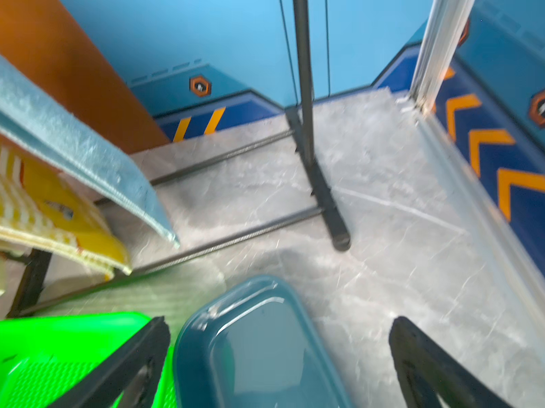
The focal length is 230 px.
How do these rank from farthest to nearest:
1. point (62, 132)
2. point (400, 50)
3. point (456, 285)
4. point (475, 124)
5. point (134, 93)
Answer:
point (134, 93), point (400, 50), point (475, 124), point (456, 285), point (62, 132)

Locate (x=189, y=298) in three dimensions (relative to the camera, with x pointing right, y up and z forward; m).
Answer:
(-0.132, -0.141, 0.375)

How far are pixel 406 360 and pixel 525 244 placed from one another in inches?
16.15

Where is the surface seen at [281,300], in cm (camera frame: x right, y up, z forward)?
(1.4, -12.9, 33.1)

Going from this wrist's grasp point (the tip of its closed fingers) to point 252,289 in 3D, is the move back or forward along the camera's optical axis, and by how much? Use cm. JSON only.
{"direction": "forward", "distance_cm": 20.4}

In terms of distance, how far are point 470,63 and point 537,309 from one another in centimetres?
35.6

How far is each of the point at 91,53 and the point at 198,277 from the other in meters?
0.410

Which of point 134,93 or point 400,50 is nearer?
point 400,50

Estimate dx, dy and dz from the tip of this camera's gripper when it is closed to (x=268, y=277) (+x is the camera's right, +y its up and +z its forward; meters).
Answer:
(-0.008, -0.038, 0.198)

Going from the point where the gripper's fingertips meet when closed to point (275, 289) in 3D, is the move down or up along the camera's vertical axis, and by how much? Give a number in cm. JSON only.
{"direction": "down", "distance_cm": 5.9}

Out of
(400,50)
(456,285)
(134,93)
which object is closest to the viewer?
(456,285)

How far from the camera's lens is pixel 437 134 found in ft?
1.470

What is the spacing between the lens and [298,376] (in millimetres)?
287

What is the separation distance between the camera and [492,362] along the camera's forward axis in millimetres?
255

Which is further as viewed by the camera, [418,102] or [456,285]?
[418,102]

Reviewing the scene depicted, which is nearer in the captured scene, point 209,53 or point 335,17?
point 335,17

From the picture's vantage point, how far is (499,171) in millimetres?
353

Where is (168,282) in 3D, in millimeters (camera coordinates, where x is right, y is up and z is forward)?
(-175, -123, 397)

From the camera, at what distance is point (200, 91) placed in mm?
477

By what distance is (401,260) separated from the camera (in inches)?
12.79

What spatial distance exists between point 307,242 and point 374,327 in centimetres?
14.1

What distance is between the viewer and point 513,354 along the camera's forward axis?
0.254 metres

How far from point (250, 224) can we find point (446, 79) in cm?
46.1

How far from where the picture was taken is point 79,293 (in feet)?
1.356

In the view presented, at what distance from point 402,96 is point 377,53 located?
0.107 meters

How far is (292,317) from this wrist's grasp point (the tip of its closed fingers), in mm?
244

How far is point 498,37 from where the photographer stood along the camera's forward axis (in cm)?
31.2
